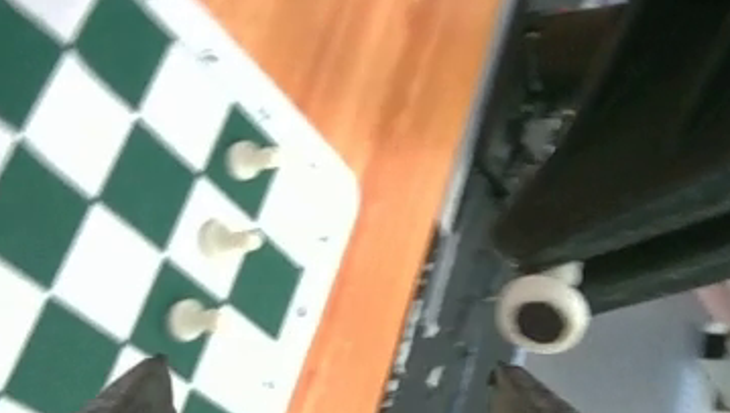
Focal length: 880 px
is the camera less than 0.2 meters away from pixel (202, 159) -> Nope
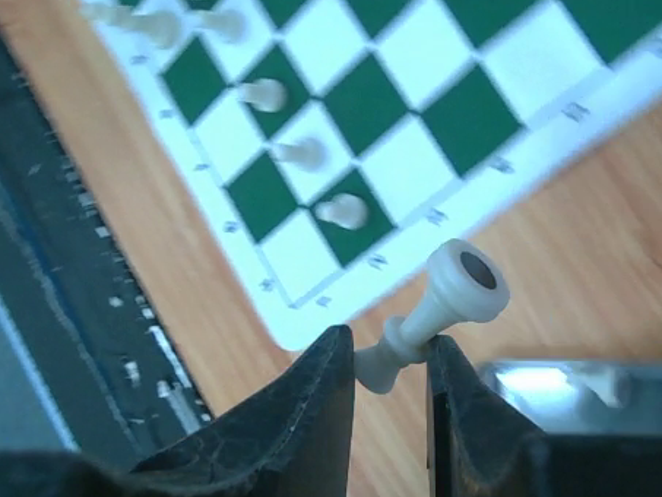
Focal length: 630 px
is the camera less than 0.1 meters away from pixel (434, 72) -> Nope
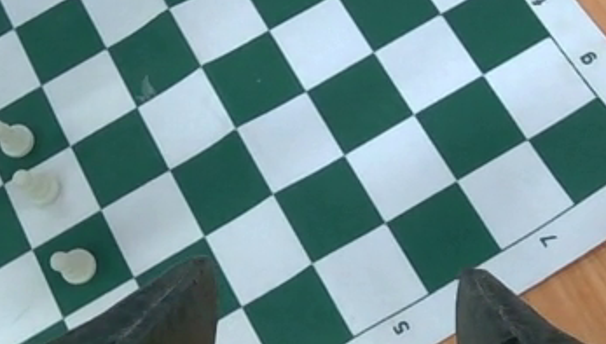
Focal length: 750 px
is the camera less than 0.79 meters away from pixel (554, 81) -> Yep
